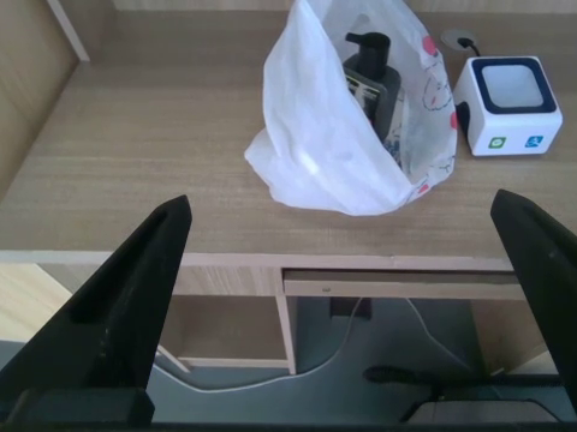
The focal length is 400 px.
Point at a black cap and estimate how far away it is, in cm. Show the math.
Position in the image: (373, 42)
Edge pixels: (367, 33), (367, 78)
Apparent size = 78 - 33 = 45 px
Actual size ~ 4.4 cm
Distance from the camera = focal length * actual size / apparent size = 400 * 4.4 / 45 = 39.1 cm
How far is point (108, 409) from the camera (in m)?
0.066
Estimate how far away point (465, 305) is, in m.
1.130
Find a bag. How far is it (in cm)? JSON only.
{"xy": [322, 162], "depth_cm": 39.6}
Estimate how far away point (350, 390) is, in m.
1.015
